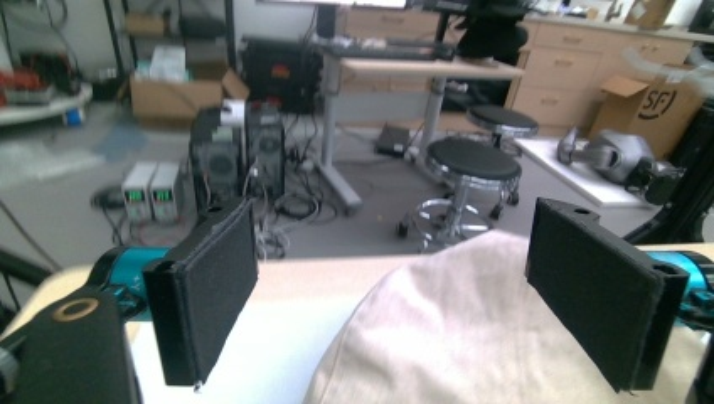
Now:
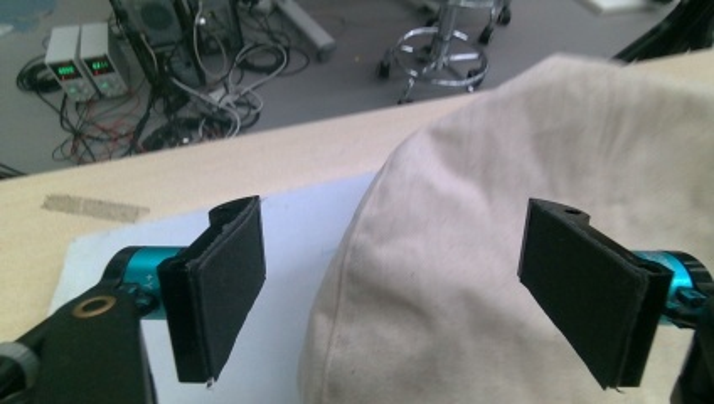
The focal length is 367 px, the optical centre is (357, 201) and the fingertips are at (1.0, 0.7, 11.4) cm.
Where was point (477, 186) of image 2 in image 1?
[437, 305]
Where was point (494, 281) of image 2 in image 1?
[439, 366]
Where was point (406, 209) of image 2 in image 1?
[386, 311]
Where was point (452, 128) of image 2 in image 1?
[423, 266]
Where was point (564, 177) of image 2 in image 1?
[496, 308]
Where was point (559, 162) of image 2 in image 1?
[493, 297]
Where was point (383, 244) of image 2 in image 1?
[368, 329]
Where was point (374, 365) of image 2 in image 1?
out of view
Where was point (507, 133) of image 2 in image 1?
[459, 274]
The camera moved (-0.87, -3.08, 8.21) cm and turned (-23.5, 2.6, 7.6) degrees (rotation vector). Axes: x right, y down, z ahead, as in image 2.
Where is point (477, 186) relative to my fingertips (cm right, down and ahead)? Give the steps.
In image 1: (437, 305)
Lens distortion: small
Corrected for the turn = (437, 305) rotated by (23.5, -2.6, -7.6) degrees = (421, 142)
Parallax in x = 421 - 477 = -56 px
Pixels from centre = 421 - 357 = 64 px
Depth = (focal length * move right - pixels from centre * move ahead) / parallax = (367 * (-0.87) - 64 * 8.21) / (-56) = (-319.29 - 525.44) / (-56) = -844.73 / (-56) = 15.1 cm
Right of the camera = (x - centre x) * depth / focal length = (477 - 357) * 15.1 / 367 = 4.9 cm
Down from the camera = (y - centre y) * depth / focal length = (186 - 201) * 15.1 / 367 = -0.6 cm
Offset = (right, down, depth) - fingertips = (4.9, -0.6, 15.1) - (1.0, 0.7, 11.4) = (3.9, -1.3, 3.7) cm
Between the fingers? no
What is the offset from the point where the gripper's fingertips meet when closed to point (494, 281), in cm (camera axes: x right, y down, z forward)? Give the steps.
In image 1: (439, 366)
Lens distortion: small
Corrected for the turn = (439, 366) rotated by (23.5, -2.6, -7.6) degrees = (425, 195)
Parallax in y = 195 - 281 = -86 px
Pixels from centre = 195 - 201 = -6 px
Depth = (focal length * move down - pixels from centre * move ahead) / parallax = (367 * (-3.08) - (-6) * 8.21) / (-86) = (-1130.36 - (-49.26)) / (-86) = -1081.1 / (-86) = 12.6 cm
Right of the camera = (x - centre x) * depth / focal length = (494 - 357) * 12.6 / 367 = 4.7 cm
Down from the camera = (y - centre y) * depth / focal length = (281 - 201) * 12.6 / 367 = 2.7 cm
Offset = (right, down, depth) - fingertips = (4.7, 2.7, 12.6) - (1.0, 0.7, 11.4) = (3.7, 2.0, 1.2) cm
Between the fingers? no
